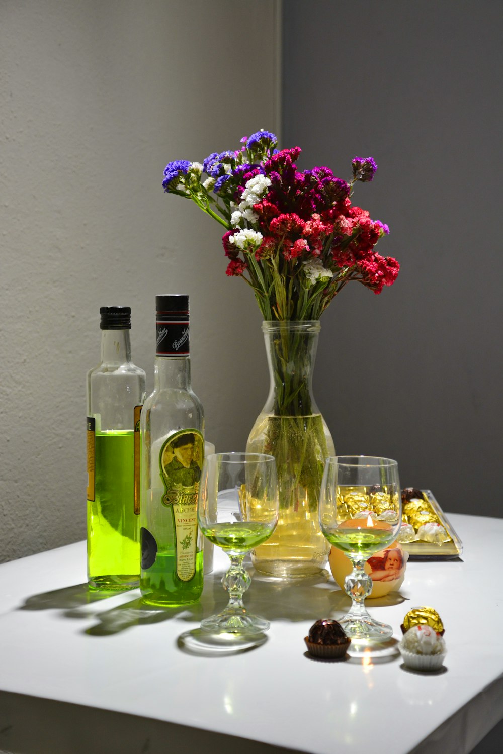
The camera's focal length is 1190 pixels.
Operator: Guess how far the wine glass at x=237, y=526 is from the lens. Give it in m. A rough figure will do.
Robot: 1.1
Operator: Determine whether the glass bottle with green liquid at x=172, y=466 is positioned at a distance of less than 0.6 m from the camera. (Y/N)
Robot: N.
Operator: depth from camera for the glass vase
Give it in m. A rough figure will do.
Robot: 1.2
Operator: How far do you reckon the glass bottle with green liquid at x=172, y=466 is from the wine glass at x=237, y=526? Give it in m. A rough figure will do.
Robot: 0.1
Operator: How far into the scene is the bouquet of flowers at x=289, y=299, counting from the camera? Give it in m. A rough figure will do.
Robot: 1.2
Operator: How far off is the spot at pixel x=8, y=74 from whoever took this picture? Give it in m. A rough figure will do.
Robot: 1.6
Operator: Please compute the straight-line distance between the bouquet of flowers at x=289, y=299 and the spot at pixel x=8, y=74. Give it in m. A rough figure will do.
Robot: 0.6
Operator: Between the spot at pixel x=311, y=456 and the spot at pixel x=12, y=42, what's the distance? Give it in m. A rough figure will do.
Robot: 0.7
